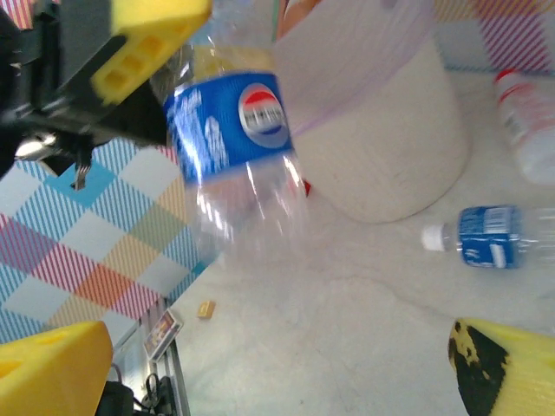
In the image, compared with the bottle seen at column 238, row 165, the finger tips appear lower.
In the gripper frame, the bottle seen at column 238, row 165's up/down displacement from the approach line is 23 mm up.
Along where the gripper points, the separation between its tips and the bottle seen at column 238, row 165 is 77 mm.
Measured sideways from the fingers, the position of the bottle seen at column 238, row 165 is 17 mm to the left.
